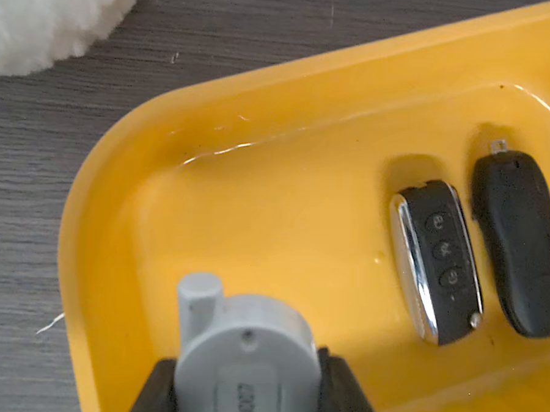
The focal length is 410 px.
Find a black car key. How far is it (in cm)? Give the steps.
Location: (429, 230)
Edge pixels: (399, 271), (472, 255)
Size in pixels = √((472 - 399)² + (271 - 255)²) = 75 px
Actual size ≈ 3.3 cm
Depth = focal length · actual size / size in pixels = 410 · 3.3 / 75 = 18.0 cm
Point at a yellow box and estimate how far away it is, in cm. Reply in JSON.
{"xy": [241, 182], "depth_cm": 19.1}
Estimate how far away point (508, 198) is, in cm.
18.2
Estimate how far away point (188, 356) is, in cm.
7.9
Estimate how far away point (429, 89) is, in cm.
19.8
